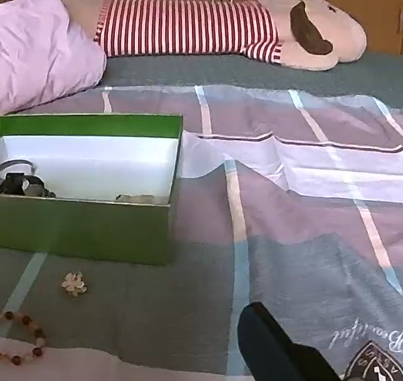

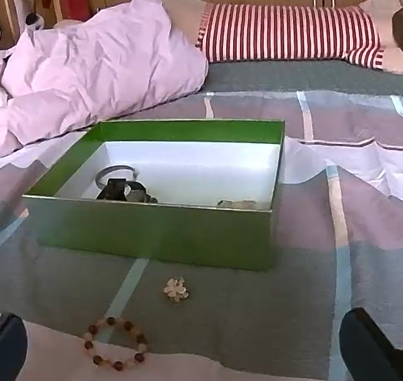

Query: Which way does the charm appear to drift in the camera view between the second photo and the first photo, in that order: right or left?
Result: left
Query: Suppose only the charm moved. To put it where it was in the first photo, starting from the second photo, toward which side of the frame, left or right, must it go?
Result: left
